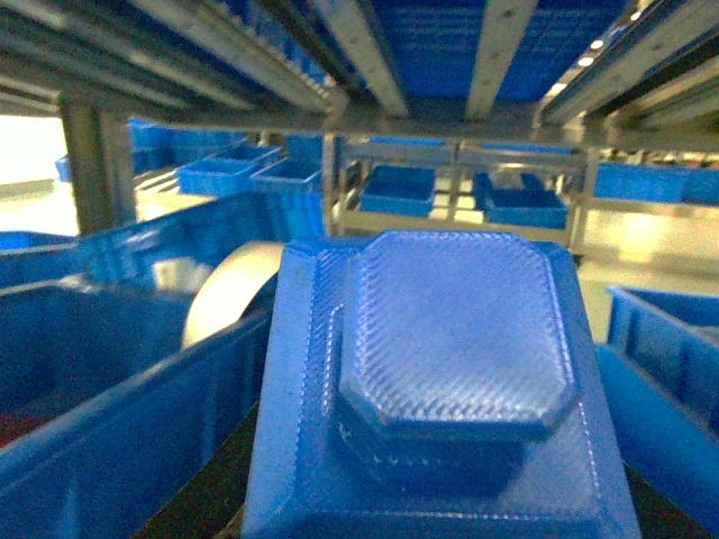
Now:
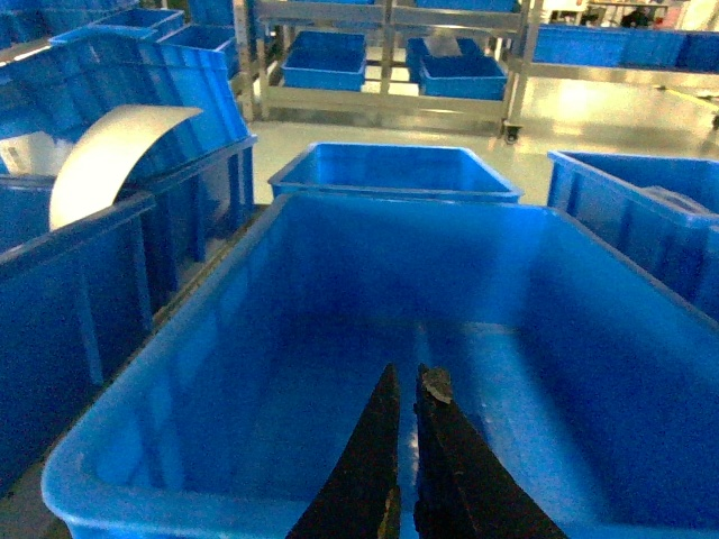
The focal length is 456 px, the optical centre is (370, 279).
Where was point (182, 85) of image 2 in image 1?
[291, 222]
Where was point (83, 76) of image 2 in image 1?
[226, 220]
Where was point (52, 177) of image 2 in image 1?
[191, 293]
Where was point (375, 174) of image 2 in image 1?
hidden
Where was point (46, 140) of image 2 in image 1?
[190, 264]
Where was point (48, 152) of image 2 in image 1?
[190, 272]
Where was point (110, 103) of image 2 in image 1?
[242, 238]
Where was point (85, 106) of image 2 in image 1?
[223, 240]
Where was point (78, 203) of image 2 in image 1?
[210, 316]
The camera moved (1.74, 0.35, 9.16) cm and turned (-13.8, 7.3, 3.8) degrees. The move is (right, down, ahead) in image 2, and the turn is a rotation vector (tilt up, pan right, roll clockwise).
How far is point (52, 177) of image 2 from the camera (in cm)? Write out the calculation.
Match in image 1: (191, 293)
Lens distortion: small
Without the rotation = (191, 293) rotated by (13.8, -7.3, -3.8) degrees = (113, 194)
Parallax in x = 113 - 52 = 61 px
Pixels from centre = 113 - 370 = -257 px
Depth = (focal length · move right - pixels from centre · move ahead) / parallax = (456 · 1.74 - (-257) · 9.16) / 61 = (793.44 - (-2354.12)) / 61 = 3147.56 / 61 = 51.6 cm
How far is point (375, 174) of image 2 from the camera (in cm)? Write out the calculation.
Match in image 1: hidden, so can't triangulate
Depth by eye ≈ 94.3 cm
